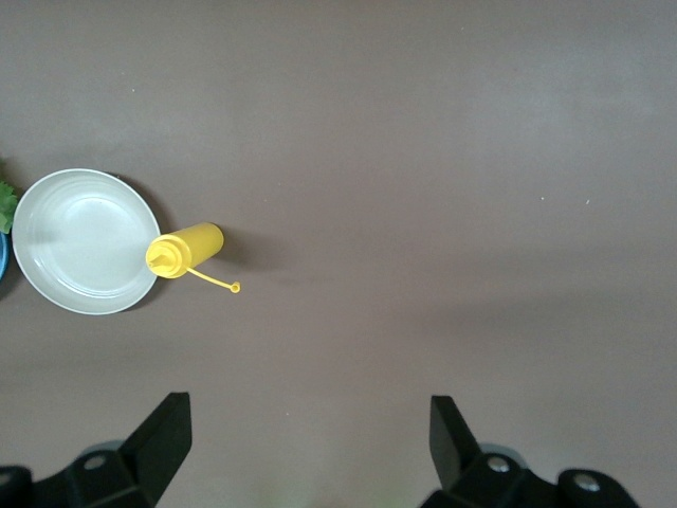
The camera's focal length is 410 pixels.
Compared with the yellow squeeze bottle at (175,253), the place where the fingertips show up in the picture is lower.
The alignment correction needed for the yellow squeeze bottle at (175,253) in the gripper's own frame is 0.160 m left and 0.031 m up.
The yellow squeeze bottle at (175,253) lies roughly 0.316 m from the fingertips.
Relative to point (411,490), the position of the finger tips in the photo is higher.
